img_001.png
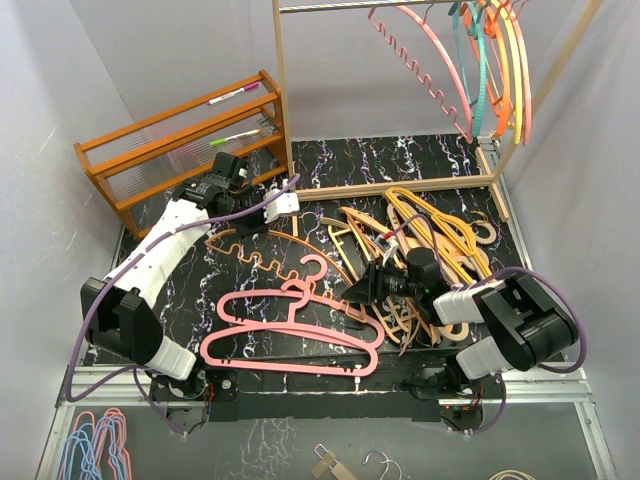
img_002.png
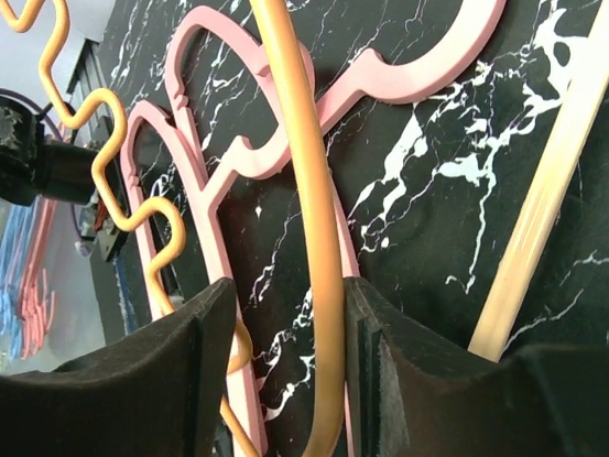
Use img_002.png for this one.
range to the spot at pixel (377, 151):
20cm
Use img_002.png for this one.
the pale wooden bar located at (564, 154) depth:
12cm
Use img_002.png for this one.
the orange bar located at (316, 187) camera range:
12cm
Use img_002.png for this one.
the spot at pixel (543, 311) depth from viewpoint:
14cm
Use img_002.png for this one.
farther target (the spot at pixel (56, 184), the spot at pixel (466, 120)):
the spot at pixel (56, 184)
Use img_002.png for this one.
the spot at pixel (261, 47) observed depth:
28cm
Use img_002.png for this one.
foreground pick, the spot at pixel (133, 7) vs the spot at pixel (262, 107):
the spot at pixel (262, 107)
